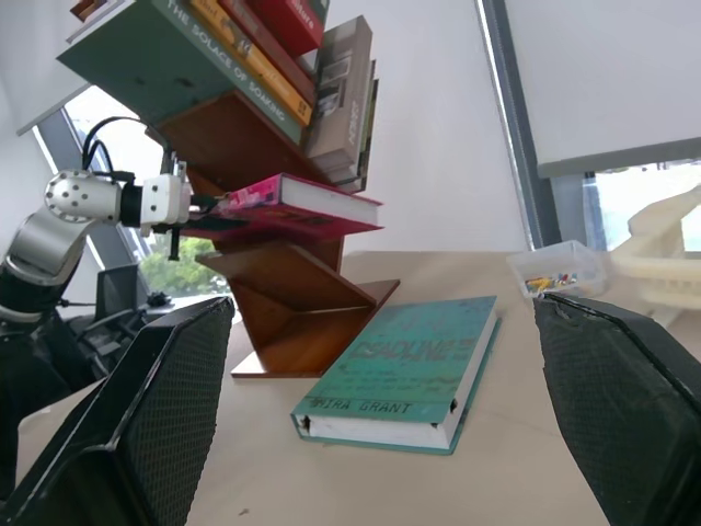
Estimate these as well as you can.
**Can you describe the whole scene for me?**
A light-coloured tabletop holds a brown wooden bookshelf with several books, and a teal book lies on the table beside it. On the left, a white and black robot arm reaches to a pink book on the shelf, while two dark textured gripper fingers frame the view in the foreground. Behind are white walls, windows with bright daylight, and a clear plastic container of small colourful items on the right.

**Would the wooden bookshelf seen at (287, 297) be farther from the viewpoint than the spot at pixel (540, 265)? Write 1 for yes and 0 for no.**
1

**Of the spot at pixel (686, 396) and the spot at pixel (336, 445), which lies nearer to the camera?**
the spot at pixel (686, 396)

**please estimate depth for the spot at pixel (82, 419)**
6.1 centimetres

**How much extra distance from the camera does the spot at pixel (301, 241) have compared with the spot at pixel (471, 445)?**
20.9 centimetres

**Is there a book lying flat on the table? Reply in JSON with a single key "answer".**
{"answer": "yes"}

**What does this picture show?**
A robot arm's gripper is at a pink book on a brown wooden bookshelf, while a teal book lies on the tabletop in front of it.

